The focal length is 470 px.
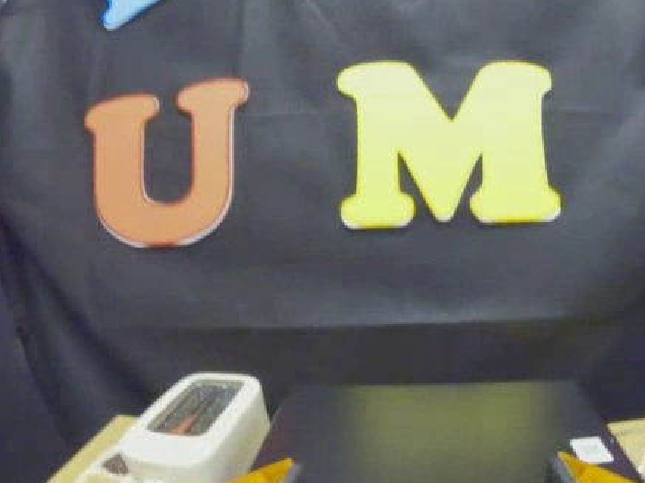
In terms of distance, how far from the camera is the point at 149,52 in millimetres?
837

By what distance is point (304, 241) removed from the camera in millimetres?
792

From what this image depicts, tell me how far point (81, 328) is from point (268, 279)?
42.1cm

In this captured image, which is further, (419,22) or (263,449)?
(419,22)

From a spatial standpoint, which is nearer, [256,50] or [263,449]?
[263,449]

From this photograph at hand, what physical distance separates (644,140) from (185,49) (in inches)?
34.85

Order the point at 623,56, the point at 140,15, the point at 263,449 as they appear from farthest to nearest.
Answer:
1. the point at 140,15
2. the point at 623,56
3. the point at 263,449

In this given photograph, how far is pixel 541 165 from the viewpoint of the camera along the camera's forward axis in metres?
0.743

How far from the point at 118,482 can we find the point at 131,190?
56.4cm

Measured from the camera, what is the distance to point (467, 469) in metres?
0.323

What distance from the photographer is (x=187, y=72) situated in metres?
0.827

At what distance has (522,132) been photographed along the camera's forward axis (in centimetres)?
74.9

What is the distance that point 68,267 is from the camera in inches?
33.05

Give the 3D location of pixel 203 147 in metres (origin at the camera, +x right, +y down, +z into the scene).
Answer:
(-0.218, -0.193, 0.817)

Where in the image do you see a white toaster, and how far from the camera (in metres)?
(190,439), 0.451 metres

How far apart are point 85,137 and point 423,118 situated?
0.654m

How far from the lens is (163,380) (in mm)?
822

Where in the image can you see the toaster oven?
(420, 452)

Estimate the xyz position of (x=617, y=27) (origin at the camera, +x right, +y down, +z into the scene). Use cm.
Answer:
(53.9, -51.0, 70.3)
